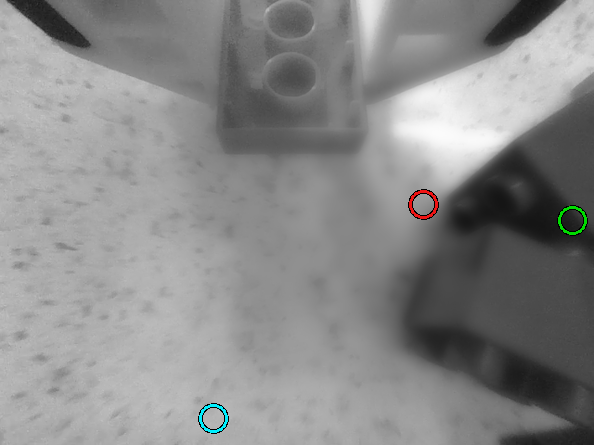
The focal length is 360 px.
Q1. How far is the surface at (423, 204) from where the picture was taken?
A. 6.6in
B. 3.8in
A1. B

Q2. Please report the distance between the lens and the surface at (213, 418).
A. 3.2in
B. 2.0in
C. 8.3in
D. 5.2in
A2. A

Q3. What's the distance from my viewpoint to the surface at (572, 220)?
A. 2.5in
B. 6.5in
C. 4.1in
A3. A

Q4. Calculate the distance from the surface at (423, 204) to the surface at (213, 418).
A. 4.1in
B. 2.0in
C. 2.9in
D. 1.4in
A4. C

